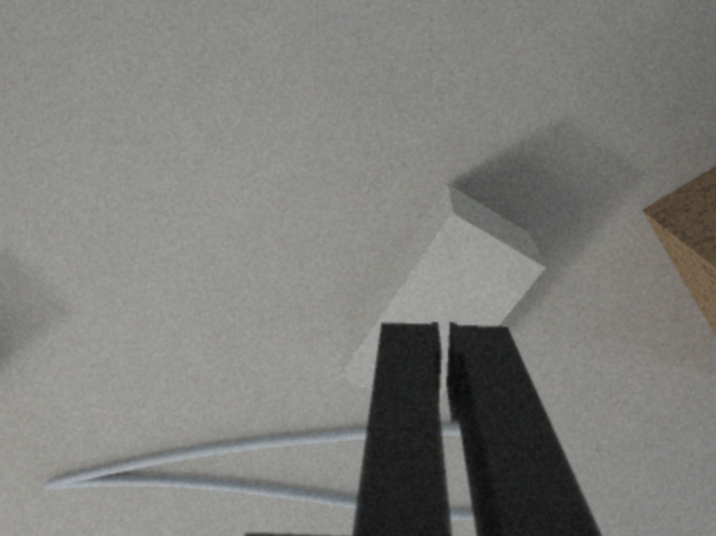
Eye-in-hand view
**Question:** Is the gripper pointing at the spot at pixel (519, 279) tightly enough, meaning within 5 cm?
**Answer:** yes

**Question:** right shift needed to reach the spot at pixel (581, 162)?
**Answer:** yes

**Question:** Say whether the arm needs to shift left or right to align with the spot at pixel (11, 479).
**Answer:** left

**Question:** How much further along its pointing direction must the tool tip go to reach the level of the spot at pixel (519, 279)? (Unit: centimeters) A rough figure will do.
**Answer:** about 6 cm

